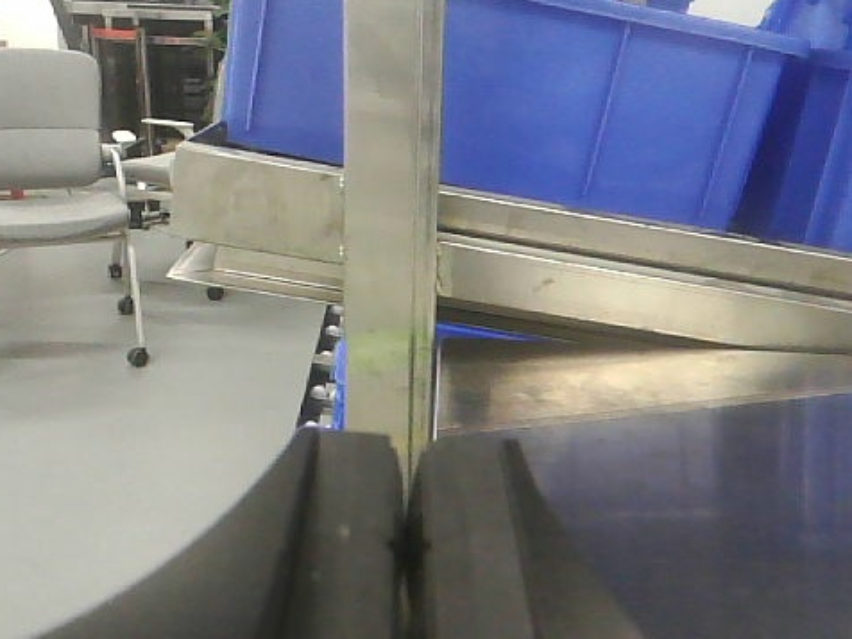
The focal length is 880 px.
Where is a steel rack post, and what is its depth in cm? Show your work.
Pixel: (392, 163)
Edges: (344, 187), (437, 187)
Apparent span = 437 - 344 = 93 px
Physical span ~ 5.9 cm
Distance from the camera = focal length * physical span / apparent span = 880 * 5.9 / 93 = 55.8 cm
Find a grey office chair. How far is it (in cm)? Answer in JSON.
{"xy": [24, 163], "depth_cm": 252.0}
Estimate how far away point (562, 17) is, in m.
0.704
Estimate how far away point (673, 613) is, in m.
0.349
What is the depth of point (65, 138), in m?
2.563
